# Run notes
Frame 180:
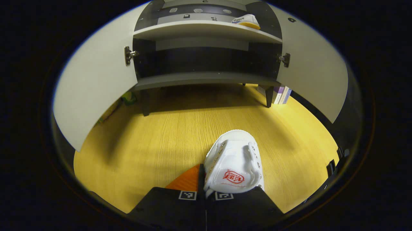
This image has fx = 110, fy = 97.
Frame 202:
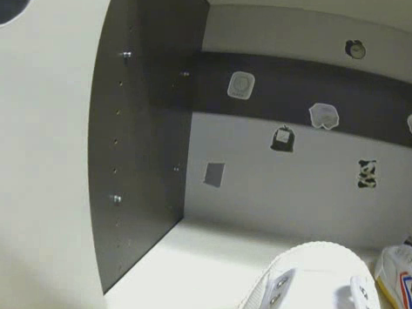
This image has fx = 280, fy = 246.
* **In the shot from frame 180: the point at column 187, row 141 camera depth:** 10 in
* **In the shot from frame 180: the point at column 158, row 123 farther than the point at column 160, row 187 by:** 6 in
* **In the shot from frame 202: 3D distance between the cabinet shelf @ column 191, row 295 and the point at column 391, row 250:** 11 in
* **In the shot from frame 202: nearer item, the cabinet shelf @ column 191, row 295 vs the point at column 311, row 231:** The cabinet shelf @ column 191, row 295
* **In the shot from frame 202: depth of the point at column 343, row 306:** 4 in
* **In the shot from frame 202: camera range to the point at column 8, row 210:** 5 in
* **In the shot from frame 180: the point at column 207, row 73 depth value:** 11 in
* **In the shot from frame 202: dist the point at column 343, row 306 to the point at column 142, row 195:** 10 in
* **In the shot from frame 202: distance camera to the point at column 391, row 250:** 12 in
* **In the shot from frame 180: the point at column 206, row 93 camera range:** 18 in
